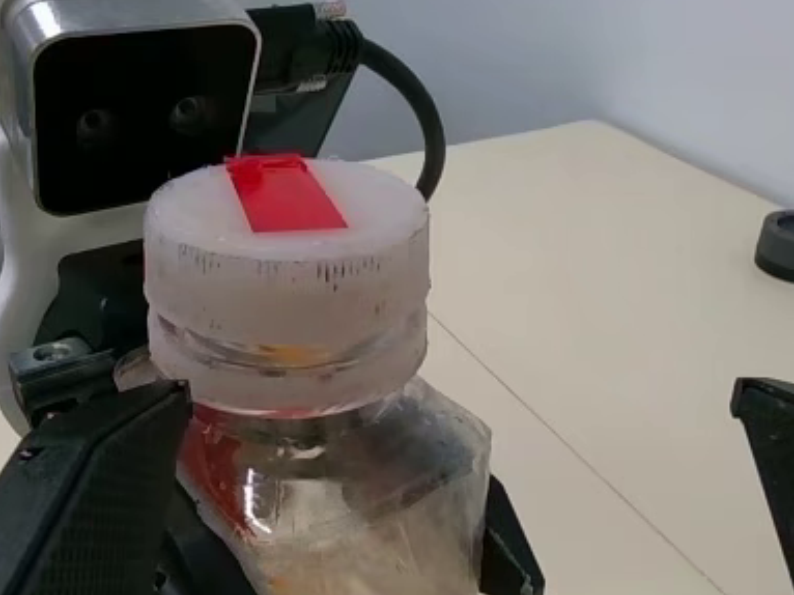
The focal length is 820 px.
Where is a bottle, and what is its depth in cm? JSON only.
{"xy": [297, 467], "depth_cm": 12.5}
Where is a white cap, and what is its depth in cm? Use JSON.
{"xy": [289, 264], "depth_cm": 10.8}
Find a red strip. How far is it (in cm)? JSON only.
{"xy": [282, 197], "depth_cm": 12.3}
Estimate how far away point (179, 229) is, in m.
0.113
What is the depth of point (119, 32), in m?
0.135
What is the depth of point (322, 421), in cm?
12.5
